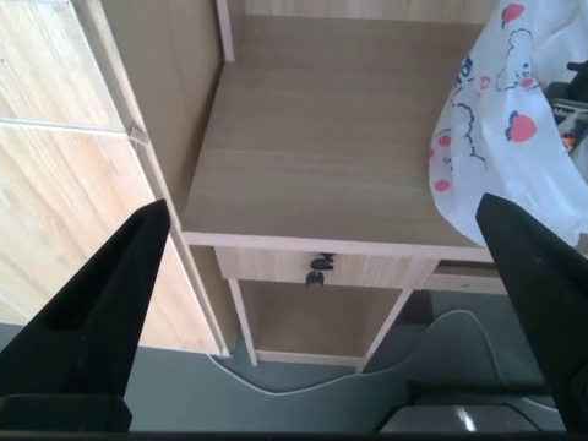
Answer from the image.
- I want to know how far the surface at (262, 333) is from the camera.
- 1013 mm
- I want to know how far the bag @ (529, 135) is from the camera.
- 395 mm
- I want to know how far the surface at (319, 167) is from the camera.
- 534 mm
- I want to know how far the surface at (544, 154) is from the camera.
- 388 mm
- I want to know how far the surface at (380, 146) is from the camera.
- 560 mm
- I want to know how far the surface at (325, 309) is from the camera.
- 1053 mm
